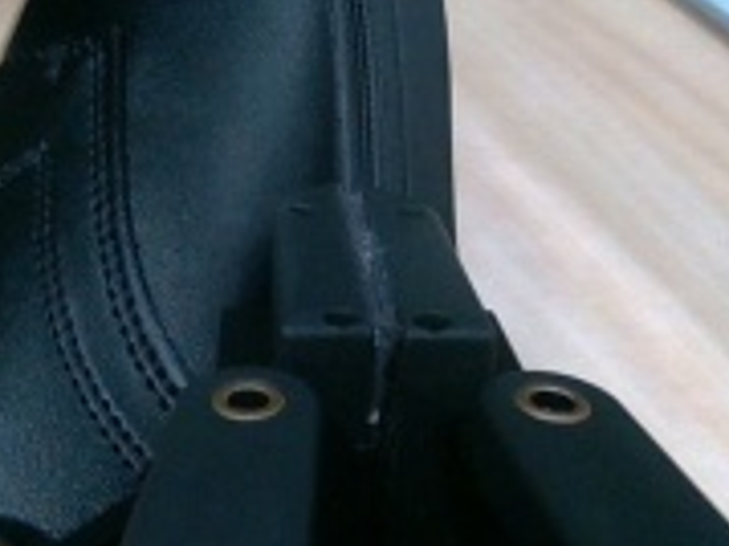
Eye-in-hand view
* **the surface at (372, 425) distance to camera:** 8.3 centimetres
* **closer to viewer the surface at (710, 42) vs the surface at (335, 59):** the surface at (335, 59)
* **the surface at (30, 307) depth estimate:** 12.1 centimetres
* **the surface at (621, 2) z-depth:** 27.8 centimetres
